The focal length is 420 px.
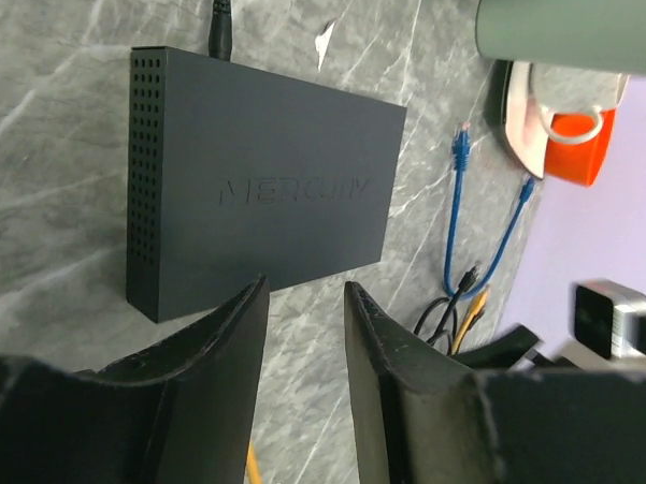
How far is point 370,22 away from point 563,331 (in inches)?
24.92

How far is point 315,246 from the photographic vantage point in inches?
8.68

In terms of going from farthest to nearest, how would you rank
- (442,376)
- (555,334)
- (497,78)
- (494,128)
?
(555,334), (494,128), (497,78), (442,376)

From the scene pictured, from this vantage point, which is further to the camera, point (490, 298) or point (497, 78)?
point (490, 298)

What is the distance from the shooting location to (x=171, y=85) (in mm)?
139

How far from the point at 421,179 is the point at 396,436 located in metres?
0.311

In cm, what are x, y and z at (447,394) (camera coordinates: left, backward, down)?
(-1.2, -4.1, 1.5)

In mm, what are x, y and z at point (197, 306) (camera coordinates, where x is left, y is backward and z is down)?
(51, -171, 26)

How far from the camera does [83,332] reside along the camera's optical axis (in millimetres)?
163

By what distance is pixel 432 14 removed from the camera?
295mm

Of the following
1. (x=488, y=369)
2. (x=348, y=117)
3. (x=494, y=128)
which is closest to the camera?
(x=348, y=117)

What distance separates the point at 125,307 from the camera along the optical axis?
0.573 feet

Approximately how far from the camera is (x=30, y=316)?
0.483 feet

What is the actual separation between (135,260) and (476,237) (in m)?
0.417

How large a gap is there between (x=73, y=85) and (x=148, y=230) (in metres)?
0.054

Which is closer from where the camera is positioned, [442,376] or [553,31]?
[442,376]

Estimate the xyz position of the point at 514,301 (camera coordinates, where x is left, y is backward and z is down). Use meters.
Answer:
(-0.336, -0.739, 0.104)

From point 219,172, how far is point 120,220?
1.70 inches

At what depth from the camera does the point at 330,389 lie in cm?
32.3

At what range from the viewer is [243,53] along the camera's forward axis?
0.609 ft

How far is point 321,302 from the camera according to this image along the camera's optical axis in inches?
11.15

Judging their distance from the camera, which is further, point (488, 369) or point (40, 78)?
point (488, 369)

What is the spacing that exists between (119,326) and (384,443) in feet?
0.491
